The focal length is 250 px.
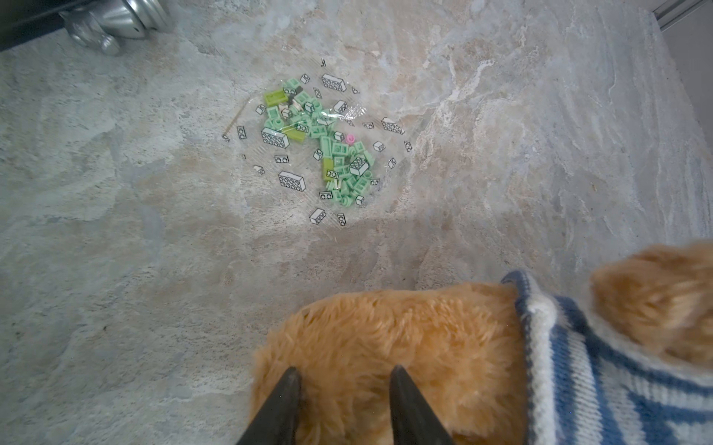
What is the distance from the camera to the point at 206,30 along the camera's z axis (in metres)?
0.180

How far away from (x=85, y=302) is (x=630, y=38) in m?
0.719

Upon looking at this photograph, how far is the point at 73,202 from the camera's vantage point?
137mm

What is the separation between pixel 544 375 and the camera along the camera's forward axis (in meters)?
0.098

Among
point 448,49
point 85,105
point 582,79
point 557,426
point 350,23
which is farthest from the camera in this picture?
point 582,79

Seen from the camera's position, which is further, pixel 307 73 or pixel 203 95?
pixel 307 73

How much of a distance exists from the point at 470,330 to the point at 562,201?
252 mm

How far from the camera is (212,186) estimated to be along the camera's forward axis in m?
0.160

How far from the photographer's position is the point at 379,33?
23.2 centimetres

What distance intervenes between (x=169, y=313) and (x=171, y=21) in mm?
185

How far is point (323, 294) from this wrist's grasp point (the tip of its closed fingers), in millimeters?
77

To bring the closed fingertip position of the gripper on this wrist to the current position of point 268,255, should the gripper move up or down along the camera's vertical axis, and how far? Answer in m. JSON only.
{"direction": "up", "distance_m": 0.039}

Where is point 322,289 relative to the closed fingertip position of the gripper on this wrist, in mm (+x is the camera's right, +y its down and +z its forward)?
(-14, -18, 75)

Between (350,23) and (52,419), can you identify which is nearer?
(52,419)

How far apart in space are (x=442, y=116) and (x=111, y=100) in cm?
25.0

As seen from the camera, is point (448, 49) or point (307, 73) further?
point (448, 49)

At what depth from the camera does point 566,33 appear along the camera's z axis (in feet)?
1.107

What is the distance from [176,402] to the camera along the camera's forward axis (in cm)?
13.3

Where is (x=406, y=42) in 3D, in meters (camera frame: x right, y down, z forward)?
(0.060, -0.176, 0.240)

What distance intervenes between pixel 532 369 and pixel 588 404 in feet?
0.068

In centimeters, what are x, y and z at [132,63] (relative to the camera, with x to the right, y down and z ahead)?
(-13.6, -10.5, 16.0)

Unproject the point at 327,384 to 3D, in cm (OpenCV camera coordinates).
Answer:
(-0.6, 4.9, 8.9)

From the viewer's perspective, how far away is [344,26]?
0.220 meters

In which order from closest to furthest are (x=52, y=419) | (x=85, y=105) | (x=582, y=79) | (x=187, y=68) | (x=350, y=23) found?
1. (x=52, y=419)
2. (x=85, y=105)
3. (x=187, y=68)
4. (x=350, y=23)
5. (x=582, y=79)

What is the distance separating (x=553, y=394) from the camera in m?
0.096

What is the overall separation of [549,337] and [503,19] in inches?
14.13

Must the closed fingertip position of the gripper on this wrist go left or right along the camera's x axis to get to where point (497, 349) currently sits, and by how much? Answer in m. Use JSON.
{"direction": "right", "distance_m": 0.066}
